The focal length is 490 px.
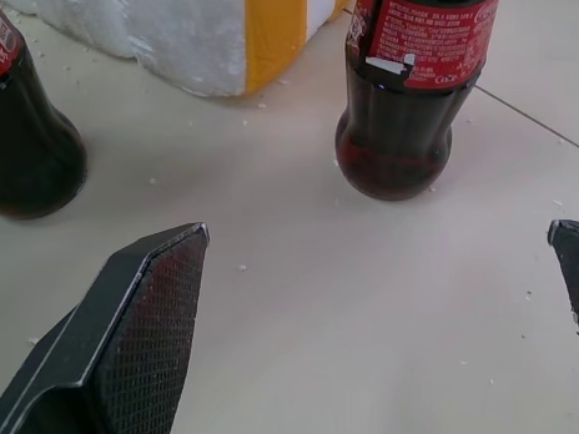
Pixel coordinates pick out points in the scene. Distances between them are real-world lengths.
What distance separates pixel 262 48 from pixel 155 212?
0.10 meters

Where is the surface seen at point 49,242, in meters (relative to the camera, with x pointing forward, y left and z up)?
(0.232, 0.112, -0.012)

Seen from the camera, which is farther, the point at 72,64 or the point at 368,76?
the point at 72,64

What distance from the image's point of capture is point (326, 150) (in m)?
0.26

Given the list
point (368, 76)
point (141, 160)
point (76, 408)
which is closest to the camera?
point (76, 408)

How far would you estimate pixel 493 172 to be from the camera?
259 mm

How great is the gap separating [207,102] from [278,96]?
1.60 inches

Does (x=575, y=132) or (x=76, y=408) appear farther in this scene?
(x=575, y=132)

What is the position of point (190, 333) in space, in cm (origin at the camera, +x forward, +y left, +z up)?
(9.0, 1.8, -2.1)

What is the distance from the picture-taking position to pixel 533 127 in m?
0.28

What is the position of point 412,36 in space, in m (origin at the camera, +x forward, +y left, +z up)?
(0.165, -0.042, 0.062)

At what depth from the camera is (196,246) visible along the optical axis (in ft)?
0.31

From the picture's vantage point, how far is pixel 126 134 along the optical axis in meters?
0.27

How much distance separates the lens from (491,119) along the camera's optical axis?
0.28 m

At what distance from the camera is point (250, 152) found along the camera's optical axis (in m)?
0.26

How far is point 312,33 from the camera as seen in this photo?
0.963ft

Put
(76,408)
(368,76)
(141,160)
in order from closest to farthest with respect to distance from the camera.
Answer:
(76,408)
(368,76)
(141,160)

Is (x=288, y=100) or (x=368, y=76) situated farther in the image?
(x=288, y=100)

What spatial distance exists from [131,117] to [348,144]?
4.80 inches

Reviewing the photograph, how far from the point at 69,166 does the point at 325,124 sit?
13.3cm

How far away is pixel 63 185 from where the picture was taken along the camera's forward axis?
9.33 inches

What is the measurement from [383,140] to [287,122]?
7.5cm
